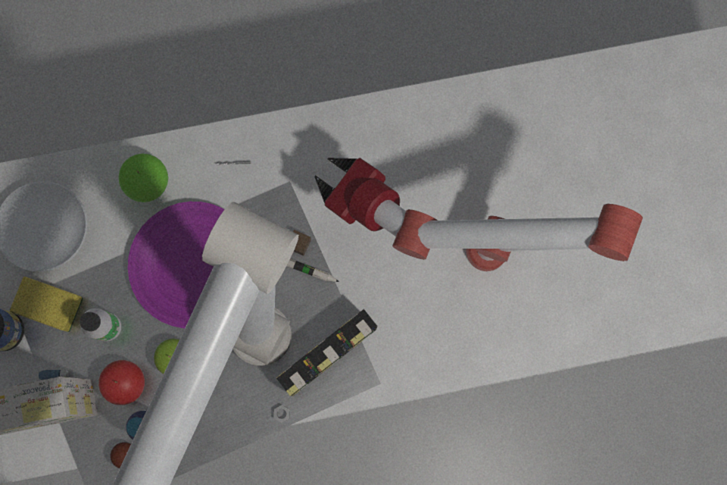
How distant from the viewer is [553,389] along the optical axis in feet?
7.893

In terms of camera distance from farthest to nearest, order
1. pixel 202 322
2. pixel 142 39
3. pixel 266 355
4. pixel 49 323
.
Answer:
pixel 142 39
pixel 49 323
pixel 266 355
pixel 202 322

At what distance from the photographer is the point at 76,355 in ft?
5.472

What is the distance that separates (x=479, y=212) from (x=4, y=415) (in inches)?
32.75

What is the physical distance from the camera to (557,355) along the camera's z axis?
168.3cm

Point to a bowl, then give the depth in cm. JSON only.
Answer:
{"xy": [42, 226], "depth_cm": 170.0}

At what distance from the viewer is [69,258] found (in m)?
1.665

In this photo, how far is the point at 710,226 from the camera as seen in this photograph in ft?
5.650

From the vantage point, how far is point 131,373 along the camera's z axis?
1.605 m

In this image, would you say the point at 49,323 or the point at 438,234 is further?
the point at 49,323

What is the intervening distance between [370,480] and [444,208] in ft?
2.975

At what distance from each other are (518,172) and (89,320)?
0.761 m

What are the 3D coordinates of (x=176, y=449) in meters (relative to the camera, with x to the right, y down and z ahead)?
(-0.210, 0.232, 1.113)

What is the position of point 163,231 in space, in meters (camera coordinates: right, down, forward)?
(-0.341, -0.019, 1.694)

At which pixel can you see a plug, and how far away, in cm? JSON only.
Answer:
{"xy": [52, 373], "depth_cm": 164.5}

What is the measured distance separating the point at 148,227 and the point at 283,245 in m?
0.637

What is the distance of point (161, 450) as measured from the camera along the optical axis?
1.104 metres

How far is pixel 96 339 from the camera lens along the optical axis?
1618 mm

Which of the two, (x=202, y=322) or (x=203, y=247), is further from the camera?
(x=203, y=247)
